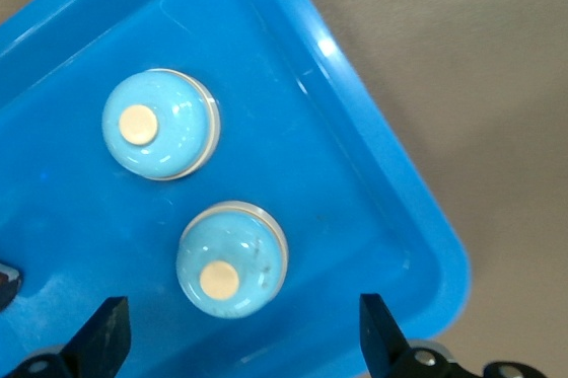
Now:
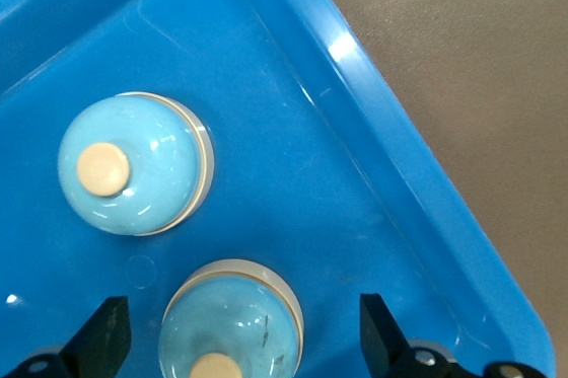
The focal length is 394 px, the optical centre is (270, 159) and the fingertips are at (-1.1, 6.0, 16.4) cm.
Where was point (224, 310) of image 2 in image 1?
[226, 233]
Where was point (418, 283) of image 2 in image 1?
[378, 223]
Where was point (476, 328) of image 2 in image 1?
[417, 255]
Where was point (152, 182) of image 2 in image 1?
[173, 138]
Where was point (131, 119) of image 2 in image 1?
[158, 88]
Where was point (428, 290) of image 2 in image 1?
[385, 227]
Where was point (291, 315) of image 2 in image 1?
[277, 241]
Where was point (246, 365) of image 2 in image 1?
[242, 270]
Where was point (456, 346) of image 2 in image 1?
[403, 270]
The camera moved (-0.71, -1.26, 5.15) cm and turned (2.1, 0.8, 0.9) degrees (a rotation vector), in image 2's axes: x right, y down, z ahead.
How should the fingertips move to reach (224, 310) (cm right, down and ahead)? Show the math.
Same point in image 1: (226, 233)
Lens distortion: small
Without the rotation = (226, 233) rotated by (-2.1, -0.8, -0.9) degrees = (221, 249)
Parallax in y = 249 − 310 = -61 px
Pixels from centre = 249 − 159 = 90 px
Depth = (focal length × move down − pixels from centre × move ahead) / parallax = (394 × (-1.26) − 90 × 5.15) / (-61) = (-496.44 − 463.5) / (-61) = -959.94 / (-61) = 15.7 cm
Right of the camera = (x − centre x) × depth / focal length = (224 − 270) × 15.7 / 394 = -1.8 cm
Down from the camera = (y − centre y) × depth / focal length = (310 − 159) × 15.7 / 394 = 6.0 cm
Offset = (right, down, depth) − fingertips = (-1.8, 6.0, 15.7) − (-1.1, 6.0, 16.4) = (-0.7, 0.0, -0.7) cm
Between the fingers? yes
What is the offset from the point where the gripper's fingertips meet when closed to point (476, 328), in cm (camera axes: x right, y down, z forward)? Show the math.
Same point in image 1: (417, 255)
Lens distortion: small
Without the rotation = (417, 255) rotated by (-2.1, -0.8, -0.9) degrees = (414, 268)
Parallax in x = 414 − 476 = -62 px
Pixels from centre = 414 − 270 = 144 px
Depth = (focal length × move right − pixels from centre × move ahead) / parallax = (394 × (-0.71) − 144 × 5.15) / (-62) = (-279.74 − 741.6) / (-62) = -1021.34 / (-62) = 16.5 cm
Right of the camera = (x − centre x) × depth / focal length = (476 − 270) × 16.5 / 394 = 8.6 cm
Down from the camera = (y − centre y) × depth / focal length = (328 − 159) × 16.5 / 394 = 7.1 cm
Offset = (right, down, depth) − fingertips = (8.6, 7.1, 16.5) − (-1.1, 6.0, 16.4) = (9.7, 1.1, 0.1) cm
Between the fingers? no
